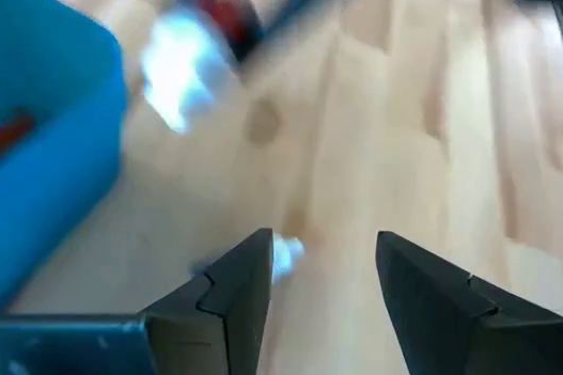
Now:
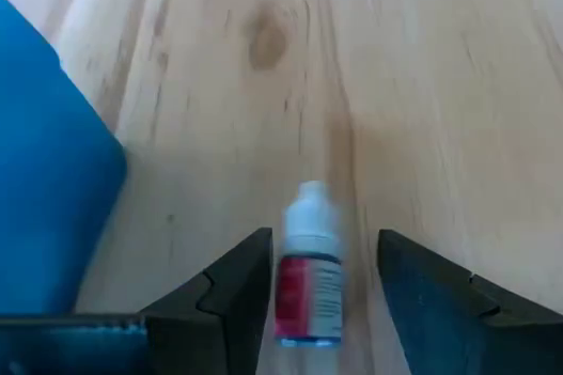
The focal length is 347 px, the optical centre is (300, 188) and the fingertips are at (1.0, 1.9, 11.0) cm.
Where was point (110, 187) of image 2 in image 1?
[98, 196]
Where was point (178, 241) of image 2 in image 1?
[139, 262]
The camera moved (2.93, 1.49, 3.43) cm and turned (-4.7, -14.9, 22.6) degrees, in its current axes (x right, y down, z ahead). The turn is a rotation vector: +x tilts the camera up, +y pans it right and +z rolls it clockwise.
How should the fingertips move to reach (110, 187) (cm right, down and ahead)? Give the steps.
In image 1: (98, 196)
Lens distortion: small
Corrected for the turn = (98, 196) rotated by (4.7, 14.9, -22.6) degrees = (215, 221)
Parallax in x = 215 - 110 = 105 px
Pixels from centre = 215 - 300 = -85 px
Depth = (focal length · move right - pixels from centre · move ahead) / parallax = (347 · 2.93 - (-85) · 3.43) / 105 = (1016.71 - (-291.55)) / 105 = 1308.26 / 105 = 12.5 cm
Right of the camera = (x - centre x) · depth / focal length = (110 - 300) · 12.5 / 347 = -6.8 cm
Down from the camera = (y - centre y) · depth / focal length = (187 - 188) · 12.5 / 347 = 0.0 cm
Offset = (right, down, depth) - fingertips = (-6.8, 0.0, 12.5) - (1.0, 1.9, 11.0) = (-7.8, -1.9, 1.5) cm
Between the fingers? no
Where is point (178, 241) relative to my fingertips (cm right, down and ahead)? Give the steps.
In image 1: (139, 262)
Lens distortion: small
Corrected for the turn = (139, 262) rotated by (4.7, 14.9, -22.6) degrees = (270, 264)
Parallax in x = 270 - 178 = 92 px
Pixels from centre = 270 - 300 = -30 px
Depth = (focal length · move right - pixels from centre · move ahead) / parallax = (347 · 2.93 - (-30) · 3.43) / 92 = (1016.71 - (-102.9)) / 92 = 1119.61 / 92 = 12.2 cm
Right of the camera = (x - centre x) · depth / focal length = (178 - 300) · 12.2 / 347 = -4.3 cm
Down from the camera = (y - centre y) · depth / focal length = (241 - 188) · 12.2 / 347 = 1.9 cm
Offset = (right, down, depth) - fingertips = (-4.3, 1.9, 12.2) - (1.0, 1.9, 11.0) = (-5.3, 0.0, 1.2) cm
Between the fingers? no
